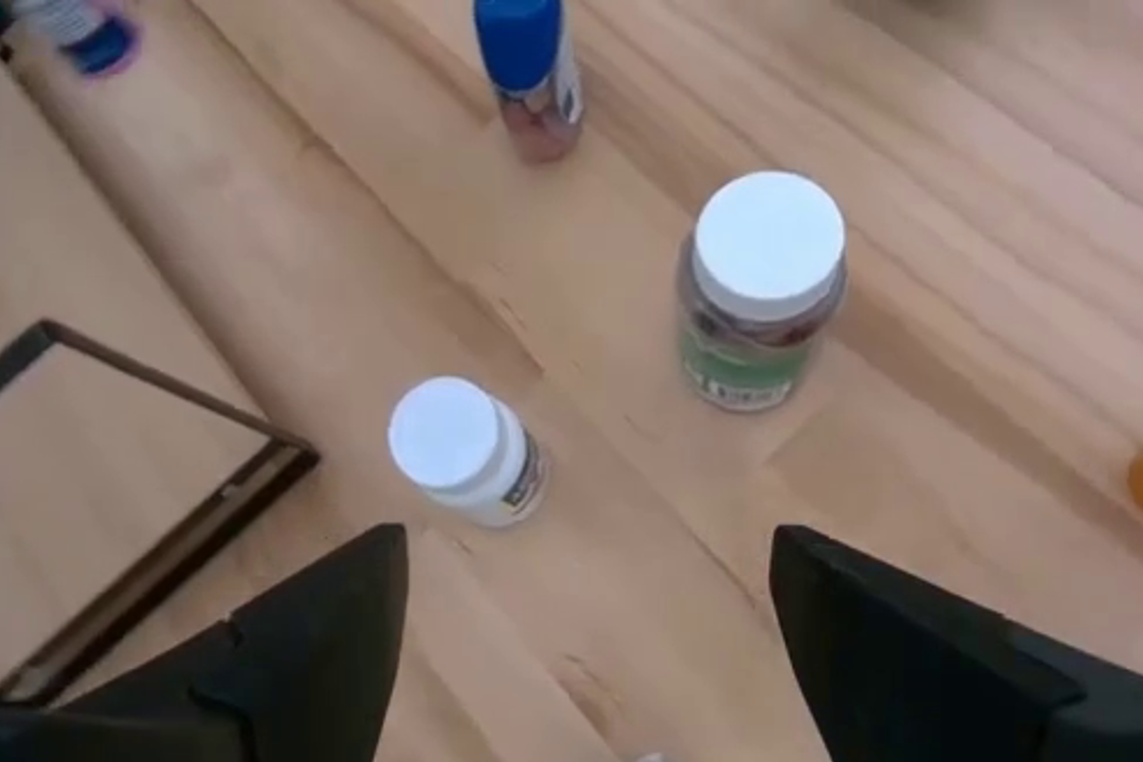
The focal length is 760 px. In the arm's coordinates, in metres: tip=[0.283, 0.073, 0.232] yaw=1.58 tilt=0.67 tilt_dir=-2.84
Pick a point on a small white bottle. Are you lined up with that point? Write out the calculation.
Small white bottle: at (468, 454)
Going straight down, the gripper lands at: (674, 615)
Offset right in the picture ≈ -0.068 m
Offset up in the picture ≈ 0.056 m
Picture right, in the arm's axes = (cos(yaw), sin(yaw)) = (cos(1.58), sin(1.58)) = (-0.009, 1.000)
Picture up, in the arm's axes = (-sin(yaw), cos(yaw)) = (-1.000, -0.009)
Move = offset right × picture right + offset up × picture up = -0.068 × (-0.009, 1.000) + 0.056 × (-1.000, -0.009) = (-0.055, -0.069) m
New position = tip + move = (0.283, 0.073) + (-0.055, -0.069) = (0.228, 0.004) m
Length of the move = √((-0.055)² + (-0.069)²) = 0.088 m
Lined up (within 0.02 m)? 0.088 ≥ 0.02, so no
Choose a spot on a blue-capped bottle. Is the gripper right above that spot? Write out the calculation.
Blue-capped bottle: at (535, 128)
Going straight down, the gripper lands at: (674, 615)
Offset right in the picture ≈ -0.056 m
Offset up in the picture ≈ 0.241 m
Picture right, in the arm's axes = (cos(yaw), sin(yaw)) = (cos(1.58), sin(1.58)) = (-0.009, 1.000)
Picture up, in the arm's axes = (-sin(yaw), cos(yaw)) = (-1.000, -0.009)
Move = offset right × picture right + offset up × picture up = -0.056 × (-0.009, 1.000) + 0.241 × (-1.000, -0.009) = (-0.240, -0.058) m
New position = tip + move = (0.283, 0.073) + (-0.240, -0.058) = (0.043, 0.015) m
Length of the move = √((-0.240)² + (-0.058)²) = 0.247 m
Lined up (within 0.02 m)? 0.247 ≥ 0.02, so no
